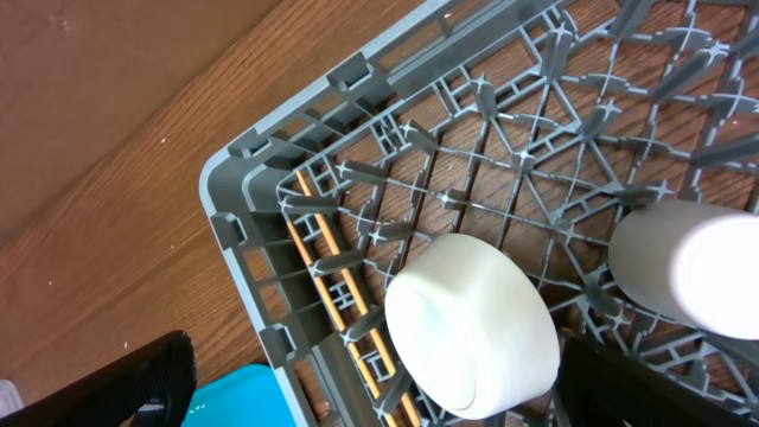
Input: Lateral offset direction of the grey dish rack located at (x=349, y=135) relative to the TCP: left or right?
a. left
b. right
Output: a.
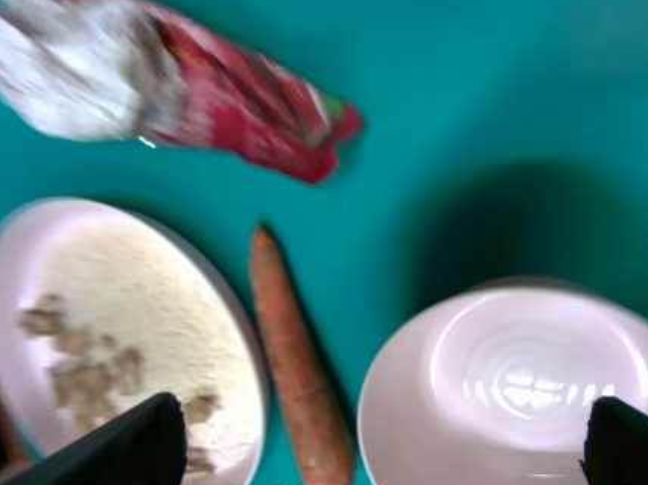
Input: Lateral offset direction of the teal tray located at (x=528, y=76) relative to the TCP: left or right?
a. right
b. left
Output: a.
